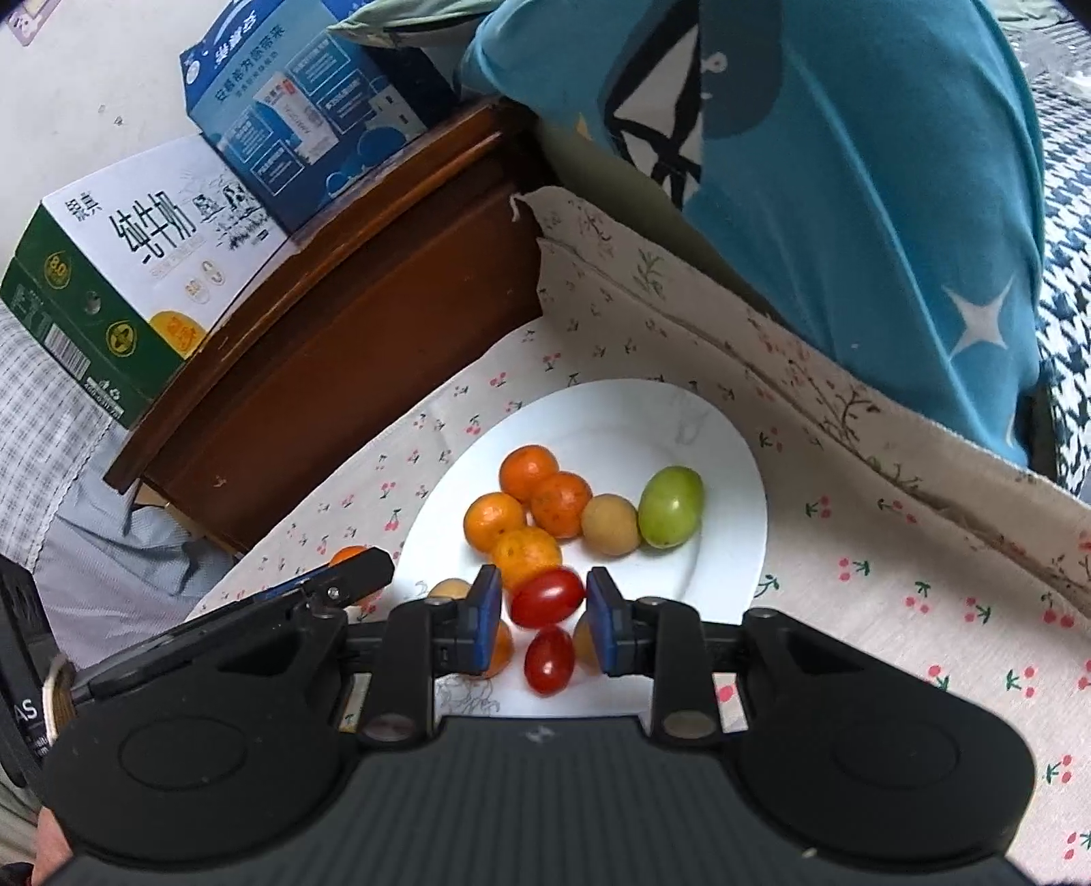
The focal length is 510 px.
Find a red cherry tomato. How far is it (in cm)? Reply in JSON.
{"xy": [551, 653], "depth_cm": 19.8}
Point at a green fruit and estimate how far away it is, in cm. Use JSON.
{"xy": [672, 499], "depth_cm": 20.7}
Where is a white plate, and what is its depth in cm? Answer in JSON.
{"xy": [611, 432], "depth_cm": 27.8}
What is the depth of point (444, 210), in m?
0.329
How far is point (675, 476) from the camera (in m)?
0.212
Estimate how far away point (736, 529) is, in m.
0.197
